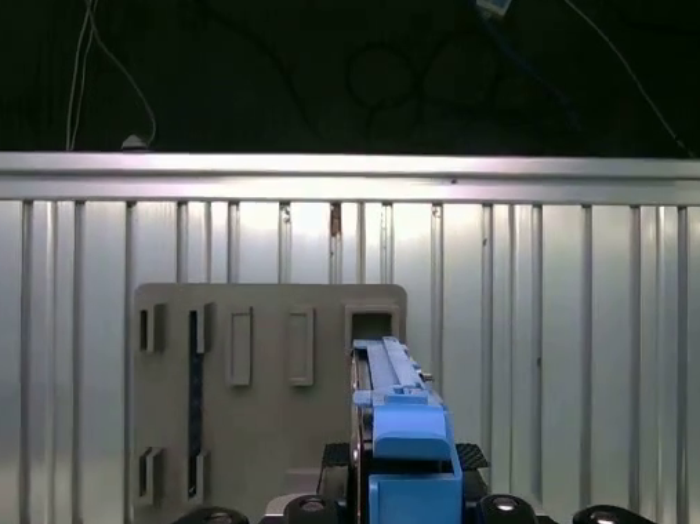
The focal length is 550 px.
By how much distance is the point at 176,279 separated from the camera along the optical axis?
16.94 inches

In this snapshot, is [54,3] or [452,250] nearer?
[452,250]

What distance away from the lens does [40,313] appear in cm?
42.9

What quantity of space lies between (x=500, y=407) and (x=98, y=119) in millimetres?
1192

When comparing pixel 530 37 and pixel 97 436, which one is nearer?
pixel 97 436

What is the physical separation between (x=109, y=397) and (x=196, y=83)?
3.322ft

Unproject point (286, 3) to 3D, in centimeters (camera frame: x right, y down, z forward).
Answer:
(-14.8, -60.6, 127.5)

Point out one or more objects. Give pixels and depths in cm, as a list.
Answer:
- disk [401,439]: 12.6 cm

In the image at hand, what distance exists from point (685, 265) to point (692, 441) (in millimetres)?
143

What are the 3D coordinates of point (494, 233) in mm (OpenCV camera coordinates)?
(115, -23, 433)

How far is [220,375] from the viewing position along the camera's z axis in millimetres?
421

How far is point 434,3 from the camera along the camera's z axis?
127.0 cm

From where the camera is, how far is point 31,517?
1.406 ft

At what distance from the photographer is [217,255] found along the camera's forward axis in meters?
0.43

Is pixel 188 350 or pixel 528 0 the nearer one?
pixel 188 350

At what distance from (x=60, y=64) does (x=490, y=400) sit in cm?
129.5

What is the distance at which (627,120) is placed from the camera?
1.28m

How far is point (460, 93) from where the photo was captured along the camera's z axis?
4.182 feet
